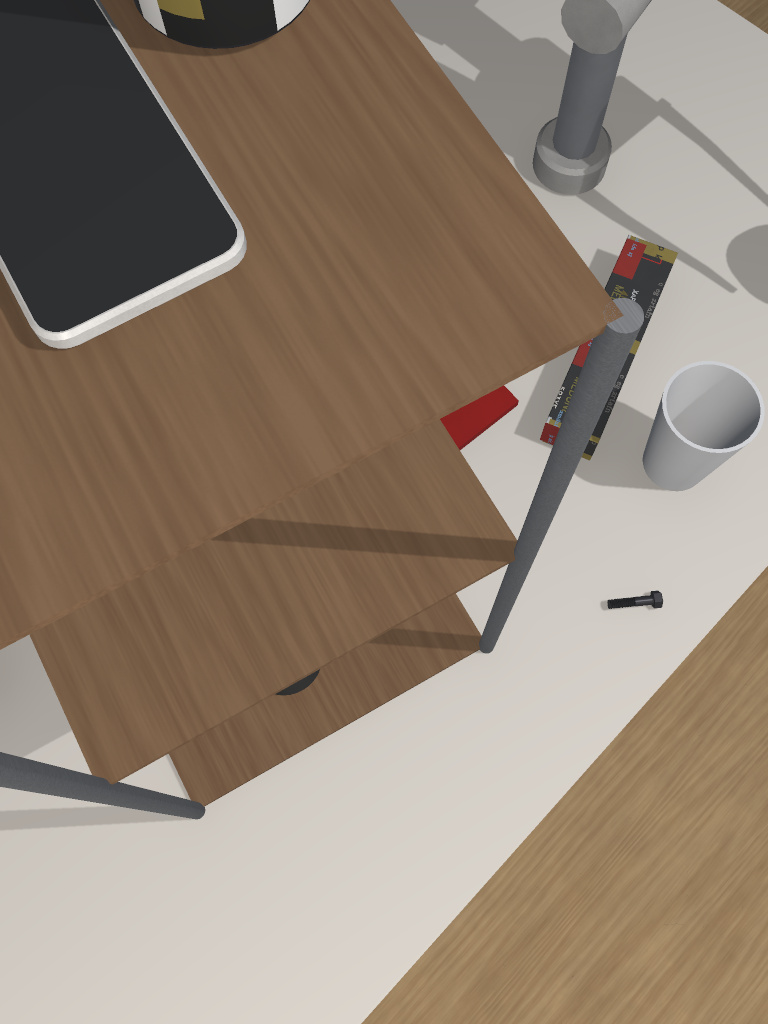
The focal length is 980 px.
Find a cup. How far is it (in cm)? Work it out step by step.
Location: (705, 420)
Endpoints: (643, 462), (749, 378)
Size in pixels = √((749 - 643)² + (462 - 378)²) = 135 px
Actual size ≈ 11.2 cm
Depth = focal length · actual size / size in pixels = 980 · 11.2 / 135 = 81.3 cm
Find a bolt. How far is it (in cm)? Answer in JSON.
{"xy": [637, 601], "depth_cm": 77.8}
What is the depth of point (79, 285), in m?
0.297
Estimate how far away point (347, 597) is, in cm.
53.0
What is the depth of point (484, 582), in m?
0.796
